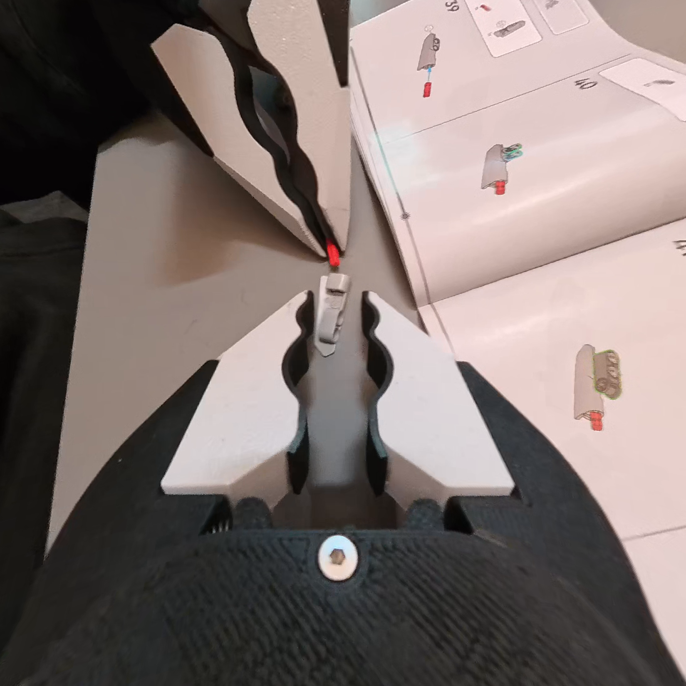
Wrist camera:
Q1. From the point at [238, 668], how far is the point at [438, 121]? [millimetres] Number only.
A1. 203

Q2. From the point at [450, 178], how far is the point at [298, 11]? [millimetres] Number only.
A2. 82

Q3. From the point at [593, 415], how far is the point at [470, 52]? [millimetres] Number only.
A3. 190

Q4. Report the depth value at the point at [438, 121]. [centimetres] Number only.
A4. 16.4

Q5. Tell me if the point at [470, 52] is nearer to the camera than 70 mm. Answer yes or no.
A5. no

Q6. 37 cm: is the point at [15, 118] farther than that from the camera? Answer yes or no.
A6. no

